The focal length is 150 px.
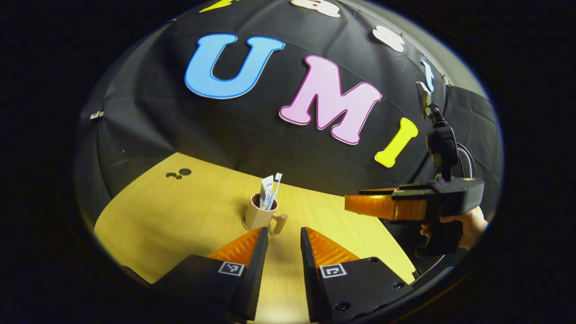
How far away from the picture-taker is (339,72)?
1.297ft

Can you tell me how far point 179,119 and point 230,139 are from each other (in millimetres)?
258

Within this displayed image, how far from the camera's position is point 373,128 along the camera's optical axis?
52.9 centimetres

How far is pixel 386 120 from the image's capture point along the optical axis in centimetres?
50.4

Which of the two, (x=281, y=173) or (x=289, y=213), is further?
(x=281, y=173)

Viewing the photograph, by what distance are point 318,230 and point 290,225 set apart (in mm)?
111

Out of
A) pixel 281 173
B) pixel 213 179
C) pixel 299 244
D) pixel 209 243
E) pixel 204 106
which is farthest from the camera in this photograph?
pixel 281 173

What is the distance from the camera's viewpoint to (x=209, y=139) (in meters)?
0.520

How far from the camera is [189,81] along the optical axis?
1.138 ft

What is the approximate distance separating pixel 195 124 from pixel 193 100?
112mm

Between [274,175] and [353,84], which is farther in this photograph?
[274,175]

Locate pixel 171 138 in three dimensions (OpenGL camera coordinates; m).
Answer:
(-0.530, 0.142, -0.483)

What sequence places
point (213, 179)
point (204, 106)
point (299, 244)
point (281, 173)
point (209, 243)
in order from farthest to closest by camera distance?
point (281, 173), point (213, 179), point (204, 106), point (299, 244), point (209, 243)

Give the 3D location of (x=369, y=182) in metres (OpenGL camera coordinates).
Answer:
(0.446, -0.104, -0.699)

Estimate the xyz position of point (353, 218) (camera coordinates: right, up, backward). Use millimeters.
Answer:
(298, -275, -575)

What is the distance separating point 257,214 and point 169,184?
34.3cm

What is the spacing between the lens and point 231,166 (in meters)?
0.617

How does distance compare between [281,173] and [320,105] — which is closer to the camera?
[320,105]

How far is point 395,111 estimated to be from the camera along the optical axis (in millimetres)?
478

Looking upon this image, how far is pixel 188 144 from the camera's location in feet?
1.710

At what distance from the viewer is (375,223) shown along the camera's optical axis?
59.0cm

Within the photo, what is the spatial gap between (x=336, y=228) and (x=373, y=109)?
1.857 feet

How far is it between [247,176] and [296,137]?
0.299m
